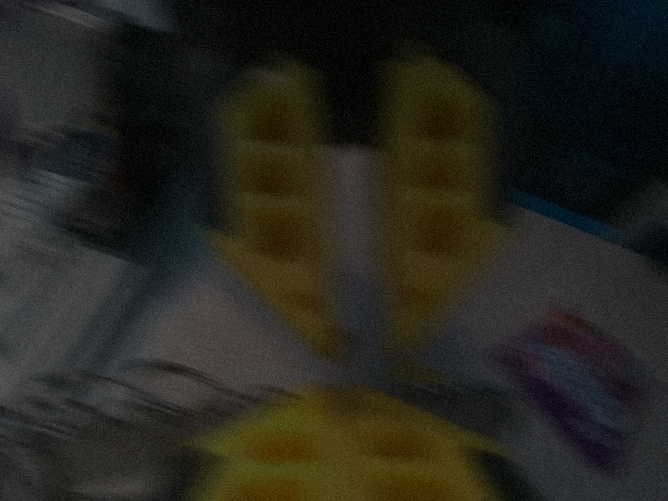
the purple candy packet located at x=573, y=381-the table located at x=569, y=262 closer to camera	The purple candy packet
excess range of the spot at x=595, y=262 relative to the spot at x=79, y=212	29.5 centimeters
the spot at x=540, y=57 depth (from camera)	58.7 centimeters
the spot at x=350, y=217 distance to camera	49.6 centimeters
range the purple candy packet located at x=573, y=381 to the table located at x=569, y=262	26.5 centimeters
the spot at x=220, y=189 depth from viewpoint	8.4 centimeters
